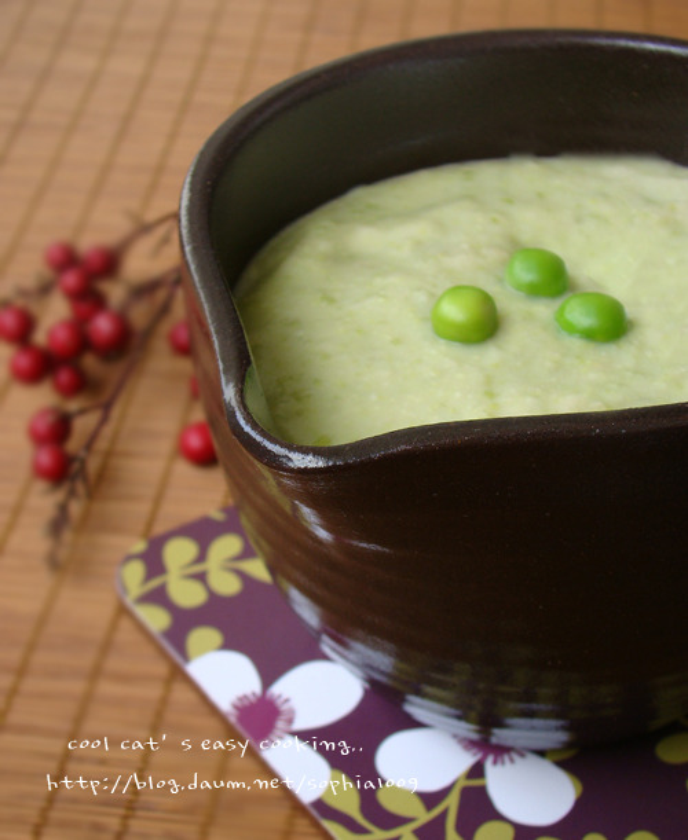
The depth of the green pea at <592, 316> is 214 mm.
A string stretched from the thin brown twig at <105, 413> to the green pea at <592, 316> would measure 108 mm.
Of the spot at <475, 591> and the spot at <108, 83>, the one farther from the camera is the spot at <108, 83>.
The distance from the camera to the thin brown twig at <105, 413> is 294 mm.
